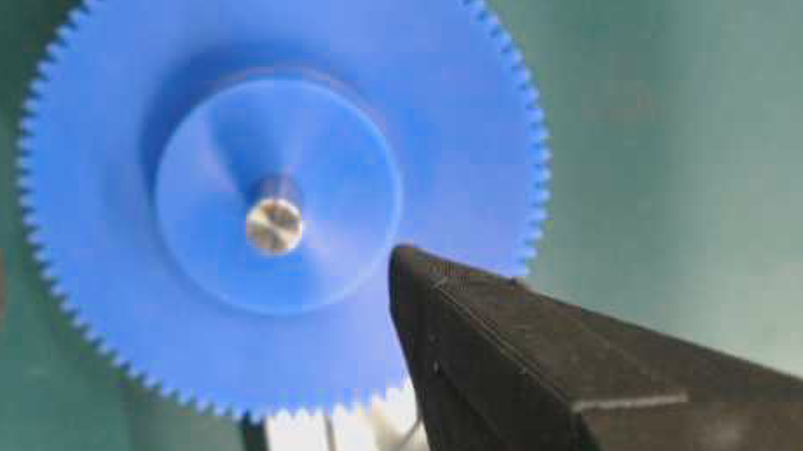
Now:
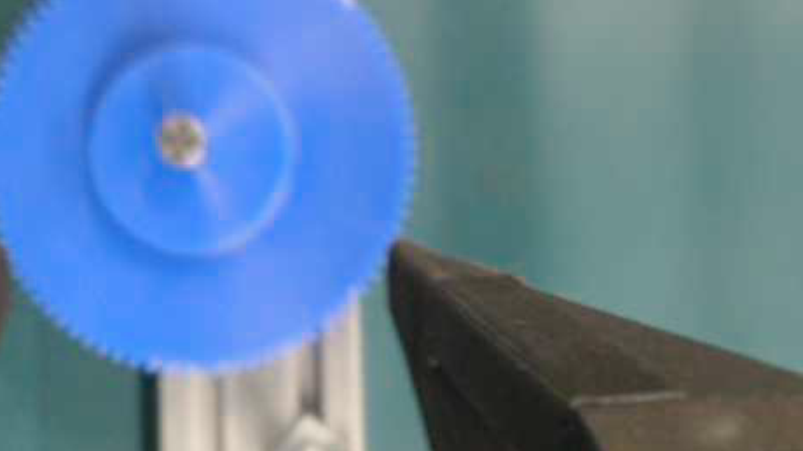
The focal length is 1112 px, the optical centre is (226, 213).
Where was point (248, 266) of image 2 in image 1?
[358, 314]
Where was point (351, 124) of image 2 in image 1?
[468, 144]
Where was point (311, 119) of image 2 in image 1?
[419, 145]
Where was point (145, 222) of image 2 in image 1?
[236, 292]
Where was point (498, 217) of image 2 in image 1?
[625, 156]
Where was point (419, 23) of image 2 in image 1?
out of view
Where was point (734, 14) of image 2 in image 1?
out of view
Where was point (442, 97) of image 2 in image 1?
[556, 21]
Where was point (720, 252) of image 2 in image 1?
out of view
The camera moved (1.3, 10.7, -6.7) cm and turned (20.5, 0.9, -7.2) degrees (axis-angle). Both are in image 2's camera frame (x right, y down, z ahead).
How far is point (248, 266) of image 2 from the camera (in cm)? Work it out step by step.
Same point in image 1: (358, 314)
Lens distortion: small
Without the rotation = (358, 314) rotated by (-20.5, -0.9, 7.2) degrees = (311, 764)
Parallax in y = 764 − 266 = 498 px
Pixels from centre = 764 − 213 = 551 px
Depth = (focal length × move down − pixels from centre × move ahead) / parallax = (1112 × 10.7 − 551 × (-6.7)) / 498 = (11898.4 − (-3691.7)) / 498 = 15590.1 / 498 = 31.3 cm
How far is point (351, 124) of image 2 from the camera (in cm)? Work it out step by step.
Same point in image 1: (468, 144)
Lens distortion: small
Without the rotation = (468, 144) rotated by (-20.5, -0.9, 7.2) degrees = (442, 582)
Parallax in y = 582 − 124 = 458 px
Pixels from centre = 582 − 213 = 369 px
Depth = (focal length × move down − pixels from centre × move ahead) / parallax = (1112 × 10.7 − 369 × (-6.7)) / 458 = (11898.4 − (-2472.3)) / 458 = 14370.7 / 458 = 31.4 cm
